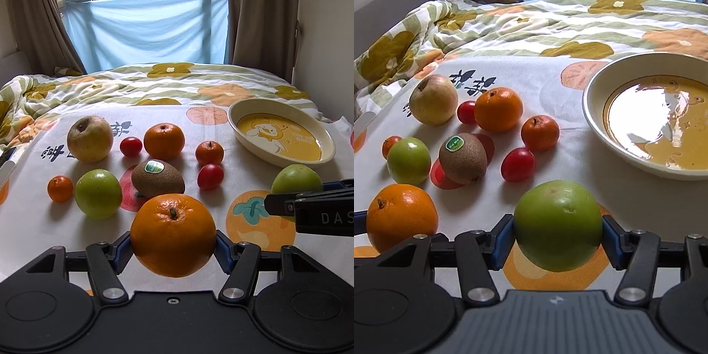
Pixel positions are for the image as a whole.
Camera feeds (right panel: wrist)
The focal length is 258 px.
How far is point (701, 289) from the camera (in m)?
0.053
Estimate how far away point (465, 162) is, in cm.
23.8
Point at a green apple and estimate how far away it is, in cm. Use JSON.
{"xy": [557, 223], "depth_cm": 11.4}
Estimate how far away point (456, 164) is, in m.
0.239
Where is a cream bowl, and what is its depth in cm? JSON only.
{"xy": [672, 173], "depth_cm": 18.1}
